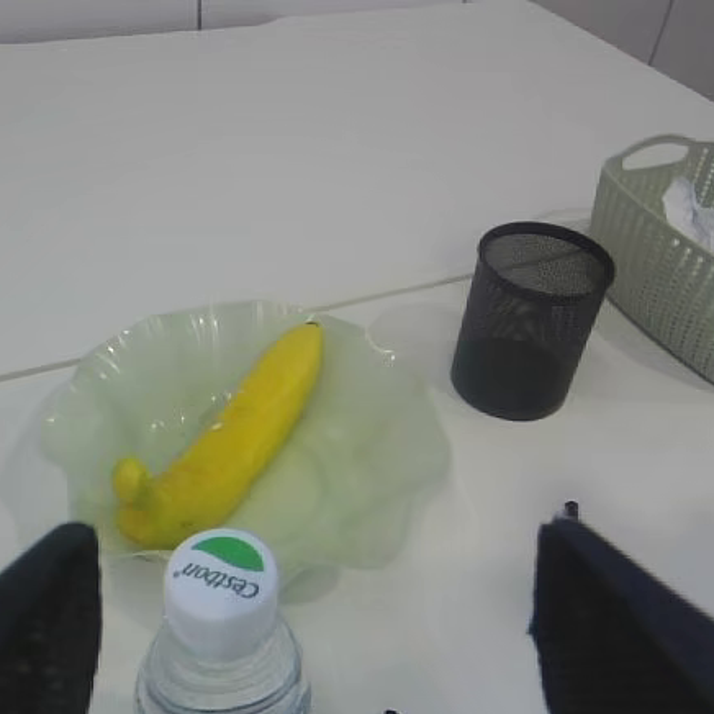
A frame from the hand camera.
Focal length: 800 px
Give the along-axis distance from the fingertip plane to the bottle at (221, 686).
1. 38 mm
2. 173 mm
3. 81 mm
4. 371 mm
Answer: 3.
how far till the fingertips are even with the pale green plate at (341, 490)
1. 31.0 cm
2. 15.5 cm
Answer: 1.
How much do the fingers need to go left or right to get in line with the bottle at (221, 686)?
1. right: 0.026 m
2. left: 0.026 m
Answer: 2.
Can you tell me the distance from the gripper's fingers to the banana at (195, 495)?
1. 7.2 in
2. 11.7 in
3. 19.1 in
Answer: 2.
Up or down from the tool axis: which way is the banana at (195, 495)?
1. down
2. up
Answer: 1.
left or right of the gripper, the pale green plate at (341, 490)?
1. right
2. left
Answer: 1.
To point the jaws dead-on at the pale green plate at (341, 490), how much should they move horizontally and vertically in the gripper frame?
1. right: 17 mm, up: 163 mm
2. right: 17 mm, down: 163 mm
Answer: 2.
